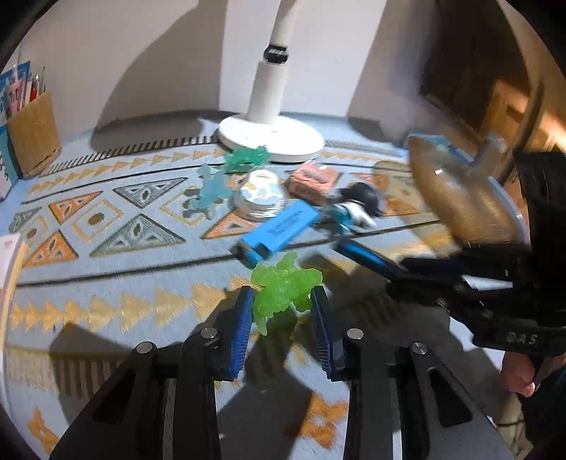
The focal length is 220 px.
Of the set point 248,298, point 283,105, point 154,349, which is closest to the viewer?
point 154,349

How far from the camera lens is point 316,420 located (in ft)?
0.292

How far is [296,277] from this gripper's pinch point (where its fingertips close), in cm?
1.7

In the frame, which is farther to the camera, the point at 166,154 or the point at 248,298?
the point at 166,154

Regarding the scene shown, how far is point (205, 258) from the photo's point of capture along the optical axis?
0.486 feet

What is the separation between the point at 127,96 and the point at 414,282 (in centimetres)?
43.4

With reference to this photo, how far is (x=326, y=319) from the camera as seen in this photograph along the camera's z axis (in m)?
0.086

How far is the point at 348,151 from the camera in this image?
0.337m

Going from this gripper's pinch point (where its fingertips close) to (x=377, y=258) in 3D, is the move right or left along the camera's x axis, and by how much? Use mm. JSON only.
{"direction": "right", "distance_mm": 64}

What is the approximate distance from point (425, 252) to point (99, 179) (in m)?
0.380

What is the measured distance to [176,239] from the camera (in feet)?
0.502

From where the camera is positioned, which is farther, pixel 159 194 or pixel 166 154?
pixel 166 154

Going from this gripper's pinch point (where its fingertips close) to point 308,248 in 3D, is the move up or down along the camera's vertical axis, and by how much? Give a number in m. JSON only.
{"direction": "up", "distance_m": 0.025}

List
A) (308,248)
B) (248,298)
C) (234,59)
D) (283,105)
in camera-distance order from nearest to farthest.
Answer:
1. (248,298)
2. (308,248)
3. (234,59)
4. (283,105)

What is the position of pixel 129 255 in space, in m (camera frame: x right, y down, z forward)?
(-0.112, 0.014, 0.133)

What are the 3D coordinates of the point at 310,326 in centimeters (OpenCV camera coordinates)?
(1.9, 5.8, 13.1)

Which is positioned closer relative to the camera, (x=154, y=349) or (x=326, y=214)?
(x=154, y=349)

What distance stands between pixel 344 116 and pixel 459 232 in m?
0.335

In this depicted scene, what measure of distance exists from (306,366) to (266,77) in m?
0.326

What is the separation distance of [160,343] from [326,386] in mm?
101

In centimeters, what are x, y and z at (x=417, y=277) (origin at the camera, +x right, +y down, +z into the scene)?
(7.8, 2.4, 10.4)

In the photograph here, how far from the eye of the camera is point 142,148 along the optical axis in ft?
0.753

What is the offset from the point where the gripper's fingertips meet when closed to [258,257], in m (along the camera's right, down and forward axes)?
(-0.015, -0.021, 0.017)

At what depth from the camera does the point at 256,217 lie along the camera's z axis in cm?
18.0

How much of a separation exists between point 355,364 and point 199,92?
0.395m

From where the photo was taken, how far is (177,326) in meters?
0.111

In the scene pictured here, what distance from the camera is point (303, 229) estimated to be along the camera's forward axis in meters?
0.179
